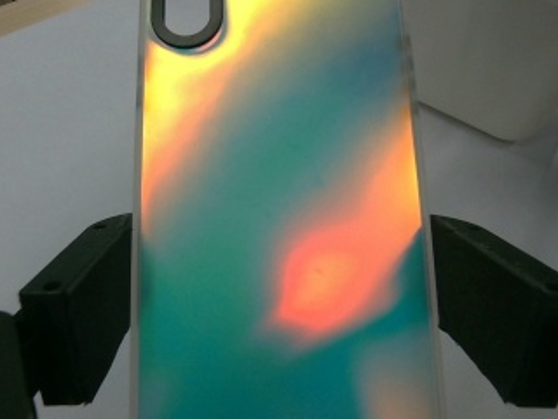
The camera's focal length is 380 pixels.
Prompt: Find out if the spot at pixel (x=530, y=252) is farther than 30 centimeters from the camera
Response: Nope.

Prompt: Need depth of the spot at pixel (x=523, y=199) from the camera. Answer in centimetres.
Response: Approximately 24.6 centimeters.

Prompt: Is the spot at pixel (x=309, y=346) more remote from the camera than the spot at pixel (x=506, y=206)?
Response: Nope.

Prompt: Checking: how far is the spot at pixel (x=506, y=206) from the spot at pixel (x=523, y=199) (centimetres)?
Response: Approximately 1.4 centimeters.

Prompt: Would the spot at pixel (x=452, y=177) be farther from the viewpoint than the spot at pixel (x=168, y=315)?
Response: Yep.

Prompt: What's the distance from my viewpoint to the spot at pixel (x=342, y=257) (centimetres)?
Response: Approximately 7.8 centimeters.

